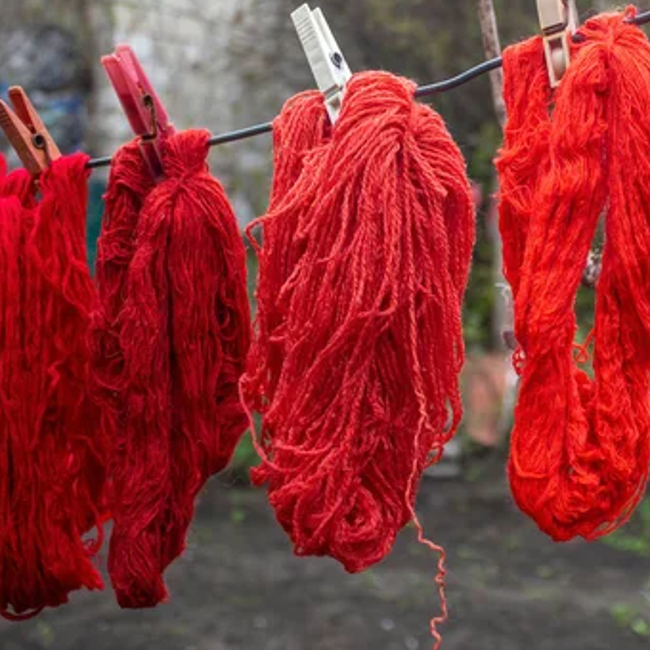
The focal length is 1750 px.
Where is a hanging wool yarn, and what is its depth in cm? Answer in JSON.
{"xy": [549, 257], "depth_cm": 80.2}
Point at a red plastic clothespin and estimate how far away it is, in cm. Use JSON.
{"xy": [138, 104], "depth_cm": 93.3}
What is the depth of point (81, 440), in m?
0.95
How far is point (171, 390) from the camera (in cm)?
91.9
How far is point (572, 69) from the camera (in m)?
0.81
